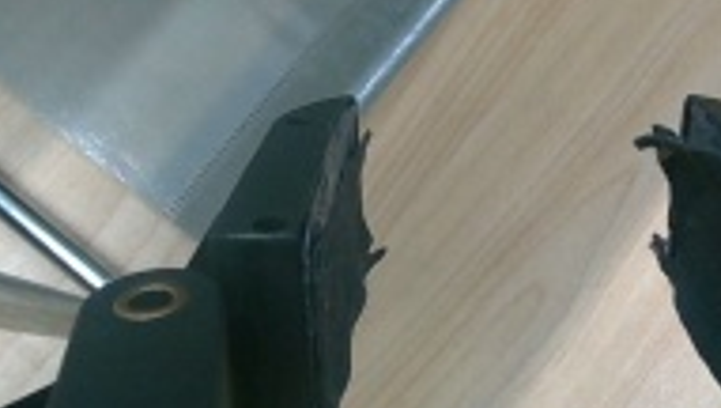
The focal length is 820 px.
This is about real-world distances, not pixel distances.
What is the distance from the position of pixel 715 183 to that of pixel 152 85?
0.21m

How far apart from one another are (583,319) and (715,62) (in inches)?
3.88

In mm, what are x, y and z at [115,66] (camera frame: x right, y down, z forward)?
(-78, -45, 275)

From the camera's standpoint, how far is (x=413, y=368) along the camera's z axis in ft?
0.82

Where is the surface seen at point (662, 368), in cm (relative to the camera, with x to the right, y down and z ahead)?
(9.4, 5.1, 24.5)

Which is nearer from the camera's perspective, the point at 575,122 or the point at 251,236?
the point at 251,236

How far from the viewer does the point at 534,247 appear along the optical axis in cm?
25.5

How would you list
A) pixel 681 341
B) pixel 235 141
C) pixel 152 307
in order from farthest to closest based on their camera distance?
pixel 235 141 > pixel 681 341 > pixel 152 307

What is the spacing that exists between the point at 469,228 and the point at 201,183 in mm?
85

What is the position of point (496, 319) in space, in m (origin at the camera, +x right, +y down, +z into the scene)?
(0.043, 0.036, 0.252)

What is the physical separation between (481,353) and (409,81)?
9.0 centimetres

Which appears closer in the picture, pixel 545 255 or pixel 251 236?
pixel 251 236

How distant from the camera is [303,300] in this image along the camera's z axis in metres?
0.08

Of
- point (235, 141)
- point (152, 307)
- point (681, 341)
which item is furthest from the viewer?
point (235, 141)

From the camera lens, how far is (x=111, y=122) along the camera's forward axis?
27.2 centimetres

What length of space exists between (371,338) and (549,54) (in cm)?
10.9

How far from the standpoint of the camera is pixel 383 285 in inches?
10.10

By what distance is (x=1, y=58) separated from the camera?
27.8cm

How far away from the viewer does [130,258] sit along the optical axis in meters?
0.26

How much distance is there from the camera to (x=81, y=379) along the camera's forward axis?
0.227 ft

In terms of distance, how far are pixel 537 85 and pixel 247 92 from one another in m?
0.10

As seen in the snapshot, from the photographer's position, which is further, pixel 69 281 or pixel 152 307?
pixel 69 281

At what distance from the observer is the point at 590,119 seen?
0.26 meters
